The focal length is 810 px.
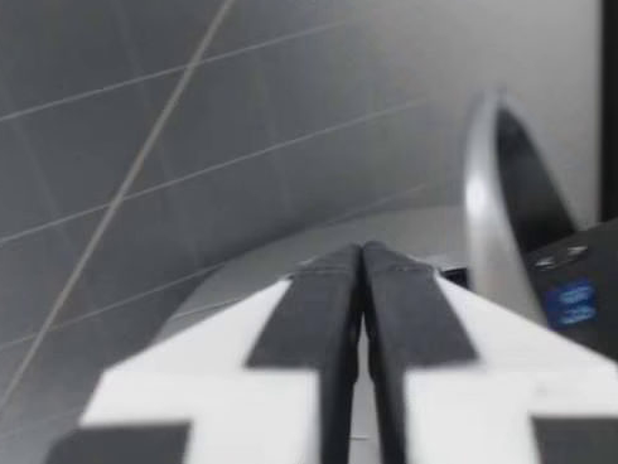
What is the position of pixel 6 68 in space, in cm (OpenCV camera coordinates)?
(-11.5, -6.3, 31.7)

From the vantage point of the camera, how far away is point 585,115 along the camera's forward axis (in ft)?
1.442

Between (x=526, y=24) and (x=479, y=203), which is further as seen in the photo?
(x=526, y=24)

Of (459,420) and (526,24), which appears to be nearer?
(459,420)

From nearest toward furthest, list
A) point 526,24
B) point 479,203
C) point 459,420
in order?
point 459,420
point 479,203
point 526,24

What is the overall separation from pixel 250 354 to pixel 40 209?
0.291 m

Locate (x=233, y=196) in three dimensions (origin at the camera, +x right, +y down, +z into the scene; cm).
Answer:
(-3.5, -1.7, 37.8)

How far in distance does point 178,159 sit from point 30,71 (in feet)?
0.232

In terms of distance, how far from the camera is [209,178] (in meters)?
0.369

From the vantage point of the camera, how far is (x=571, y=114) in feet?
1.431

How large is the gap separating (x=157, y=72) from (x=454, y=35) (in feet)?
0.478

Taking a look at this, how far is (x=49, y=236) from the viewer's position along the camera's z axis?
1.146 feet

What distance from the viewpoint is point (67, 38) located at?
321 millimetres

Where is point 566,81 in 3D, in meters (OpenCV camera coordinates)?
(0.139, -0.082, 0.426)

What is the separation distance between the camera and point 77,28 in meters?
0.321

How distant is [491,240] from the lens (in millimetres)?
194

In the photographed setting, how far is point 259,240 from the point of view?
1.284ft

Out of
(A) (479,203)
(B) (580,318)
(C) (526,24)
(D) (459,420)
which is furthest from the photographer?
(C) (526,24)

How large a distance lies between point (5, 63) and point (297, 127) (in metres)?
0.127

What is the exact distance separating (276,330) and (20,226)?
28.7 centimetres

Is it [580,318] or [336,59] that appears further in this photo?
[336,59]

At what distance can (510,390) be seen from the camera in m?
0.064
